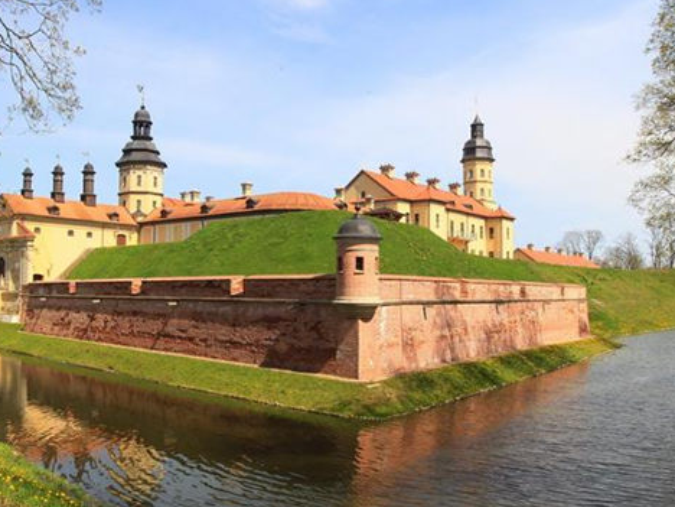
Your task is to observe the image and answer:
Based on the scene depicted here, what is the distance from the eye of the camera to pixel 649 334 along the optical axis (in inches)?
1966

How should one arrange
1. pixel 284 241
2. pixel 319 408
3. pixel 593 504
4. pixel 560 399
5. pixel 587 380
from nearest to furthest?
pixel 593 504 → pixel 319 408 → pixel 560 399 → pixel 587 380 → pixel 284 241

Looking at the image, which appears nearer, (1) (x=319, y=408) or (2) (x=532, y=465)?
(2) (x=532, y=465)

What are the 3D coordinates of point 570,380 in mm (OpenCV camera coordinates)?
(9570, 5240, 27047)

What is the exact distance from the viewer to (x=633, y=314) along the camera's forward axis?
54881mm

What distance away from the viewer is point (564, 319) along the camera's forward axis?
126 feet

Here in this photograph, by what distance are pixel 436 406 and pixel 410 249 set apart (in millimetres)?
15689

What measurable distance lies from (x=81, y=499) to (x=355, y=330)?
11.4 meters

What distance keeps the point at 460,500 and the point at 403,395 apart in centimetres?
847

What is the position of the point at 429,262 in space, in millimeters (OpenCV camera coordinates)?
(4863, 480, 34914)

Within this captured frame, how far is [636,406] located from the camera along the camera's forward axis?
21.1 meters

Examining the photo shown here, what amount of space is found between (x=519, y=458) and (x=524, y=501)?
9.90ft

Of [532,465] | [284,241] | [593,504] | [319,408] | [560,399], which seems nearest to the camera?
[593,504]

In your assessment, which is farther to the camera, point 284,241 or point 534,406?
point 284,241

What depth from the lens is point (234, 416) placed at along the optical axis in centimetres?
1857

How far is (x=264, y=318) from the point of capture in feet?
76.4

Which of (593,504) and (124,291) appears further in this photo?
(124,291)

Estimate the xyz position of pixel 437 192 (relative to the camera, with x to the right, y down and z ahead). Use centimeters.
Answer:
(885, -534, 5824)

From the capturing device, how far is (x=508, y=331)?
30.6m

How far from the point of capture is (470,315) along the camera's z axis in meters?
27.5

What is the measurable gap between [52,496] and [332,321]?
1326 centimetres

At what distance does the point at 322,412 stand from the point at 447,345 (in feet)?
26.6

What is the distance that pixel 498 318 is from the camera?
29847 mm
